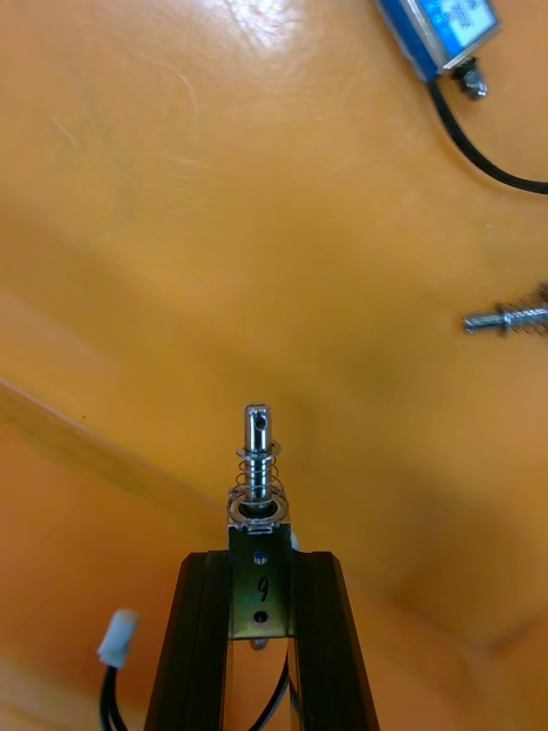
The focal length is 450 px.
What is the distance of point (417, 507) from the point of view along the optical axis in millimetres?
154

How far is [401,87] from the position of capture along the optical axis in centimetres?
10.8

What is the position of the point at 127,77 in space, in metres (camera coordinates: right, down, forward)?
(-0.033, -0.067, 0.108)

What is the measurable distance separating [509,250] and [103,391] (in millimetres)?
125

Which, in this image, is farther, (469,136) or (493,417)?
(493,417)

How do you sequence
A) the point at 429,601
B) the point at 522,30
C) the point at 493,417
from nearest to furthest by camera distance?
the point at 522,30 < the point at 493,417 < the point at 429,601

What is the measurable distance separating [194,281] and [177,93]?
0.047 m

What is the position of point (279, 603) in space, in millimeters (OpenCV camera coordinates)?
(4, 55, 98)

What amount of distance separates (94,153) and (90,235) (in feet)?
0.069

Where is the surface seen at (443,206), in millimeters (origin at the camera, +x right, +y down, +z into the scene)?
(48, -39, 118)

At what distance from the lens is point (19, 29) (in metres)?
0.104

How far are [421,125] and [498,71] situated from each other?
20mm

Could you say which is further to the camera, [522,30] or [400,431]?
[400,431]

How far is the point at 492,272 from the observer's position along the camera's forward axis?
0.407ft

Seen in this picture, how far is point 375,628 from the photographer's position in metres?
0.159

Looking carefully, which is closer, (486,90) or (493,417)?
(486,90)

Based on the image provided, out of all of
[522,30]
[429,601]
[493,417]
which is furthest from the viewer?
[429,601]

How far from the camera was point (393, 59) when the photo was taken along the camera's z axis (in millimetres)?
106

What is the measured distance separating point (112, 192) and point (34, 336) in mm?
49

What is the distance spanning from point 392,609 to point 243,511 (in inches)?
4.00

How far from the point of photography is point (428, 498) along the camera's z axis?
152 mm

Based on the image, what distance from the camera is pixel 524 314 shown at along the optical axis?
11.8 centimetres

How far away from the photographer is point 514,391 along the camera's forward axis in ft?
0.451
